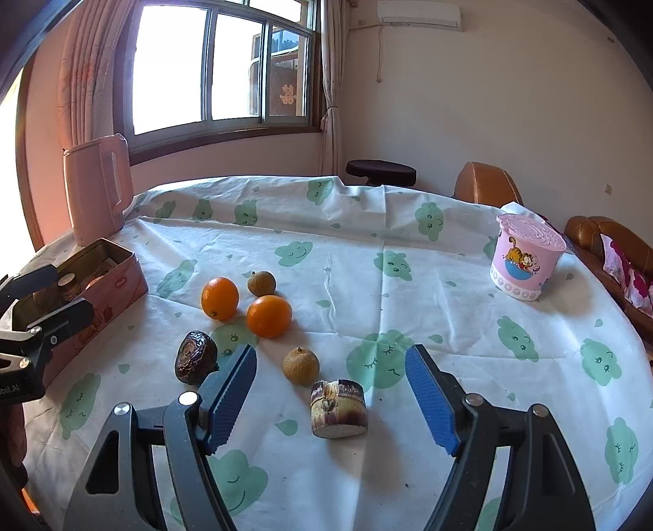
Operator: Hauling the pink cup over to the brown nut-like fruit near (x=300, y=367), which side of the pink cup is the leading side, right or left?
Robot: left
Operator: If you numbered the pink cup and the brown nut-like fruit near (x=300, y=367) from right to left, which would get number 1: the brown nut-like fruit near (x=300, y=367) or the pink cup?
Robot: the pink cup
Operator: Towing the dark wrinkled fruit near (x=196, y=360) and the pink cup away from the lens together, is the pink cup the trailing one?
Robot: no
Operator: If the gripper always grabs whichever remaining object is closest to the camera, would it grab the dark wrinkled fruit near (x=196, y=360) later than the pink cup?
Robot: no
